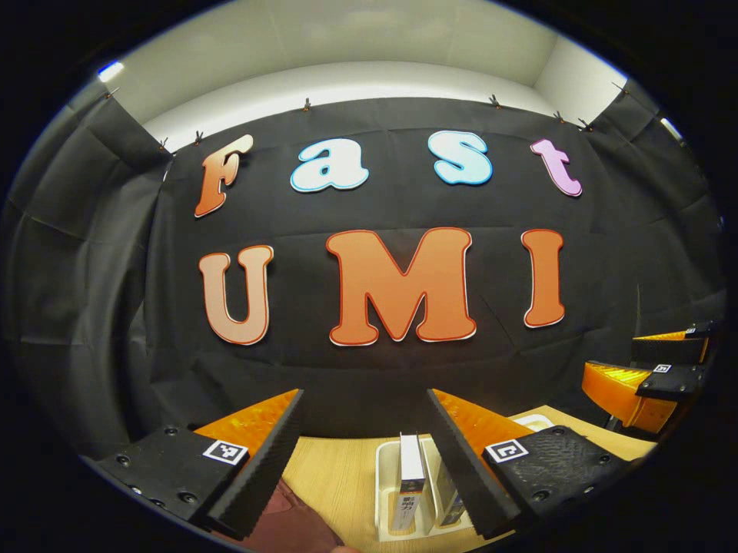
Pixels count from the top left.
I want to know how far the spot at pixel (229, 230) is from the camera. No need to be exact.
around 53 cm
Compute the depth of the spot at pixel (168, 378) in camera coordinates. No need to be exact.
around 49 cm
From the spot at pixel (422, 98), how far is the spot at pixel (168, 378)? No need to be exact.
around 122 cm
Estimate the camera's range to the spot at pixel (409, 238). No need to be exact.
around 49 cm
